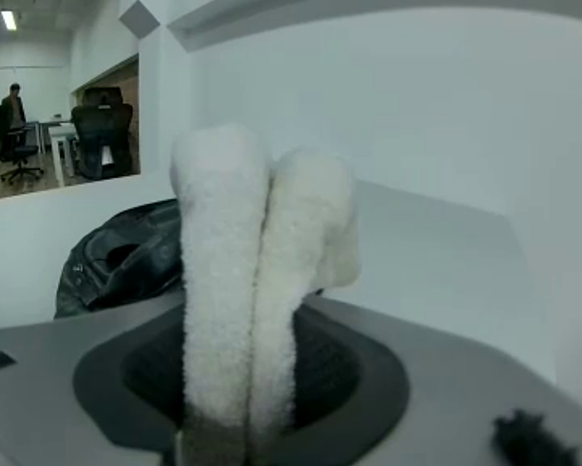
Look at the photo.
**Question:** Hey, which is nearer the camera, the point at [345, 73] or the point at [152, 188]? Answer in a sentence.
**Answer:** Between the point at [345, 73] and the point at [152, 188], the one closer to the camera is the point at [152, 188].

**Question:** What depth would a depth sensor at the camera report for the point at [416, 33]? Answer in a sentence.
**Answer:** Seen from the camera, the point at [416, 33] lies at a depth of 0.547 m.

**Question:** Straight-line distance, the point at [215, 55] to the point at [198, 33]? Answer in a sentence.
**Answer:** The point at [215, 55] and the point at [198, 33] are 0.260 m apart.

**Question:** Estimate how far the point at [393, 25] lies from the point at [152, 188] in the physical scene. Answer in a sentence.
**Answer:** The distance of the point at [152, 188] from the point at [393, 25] is about 0.890 m.

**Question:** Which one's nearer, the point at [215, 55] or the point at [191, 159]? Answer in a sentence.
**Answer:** For the point at [215, 55] versus the point at [191, 159], closer to the camera is the point at [191, 159].

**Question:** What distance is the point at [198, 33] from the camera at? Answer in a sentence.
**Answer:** The point at [198, 33] is at a depth of 1.037 m.

